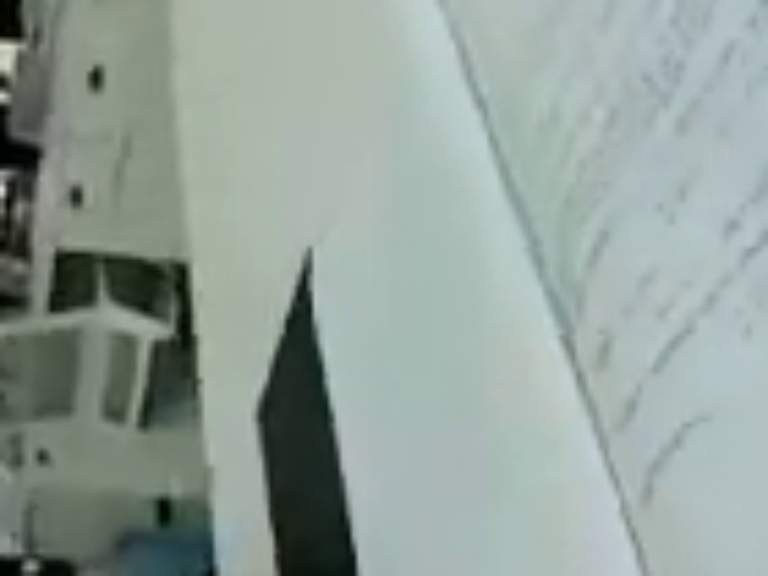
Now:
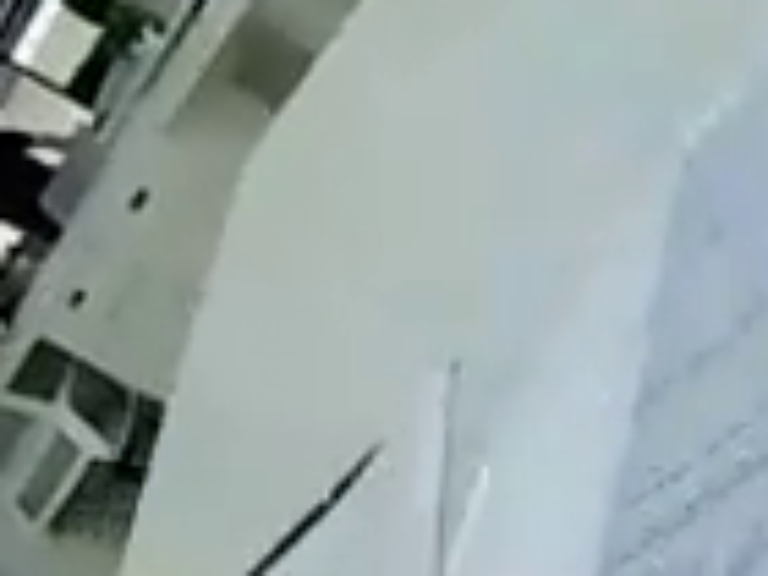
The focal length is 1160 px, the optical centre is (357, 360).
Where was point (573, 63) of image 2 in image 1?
out of view
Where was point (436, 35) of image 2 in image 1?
out of view
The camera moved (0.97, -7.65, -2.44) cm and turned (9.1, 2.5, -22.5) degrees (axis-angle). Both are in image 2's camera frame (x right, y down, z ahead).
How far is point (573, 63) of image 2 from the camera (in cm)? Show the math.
In image 1: out of view, so can't triangulate
Depth by eye ≈ 50.0 cm
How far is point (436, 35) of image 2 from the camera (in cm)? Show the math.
In image 1: out of view, so can't triangulate
Depth by eye ≈ 75.0 cm
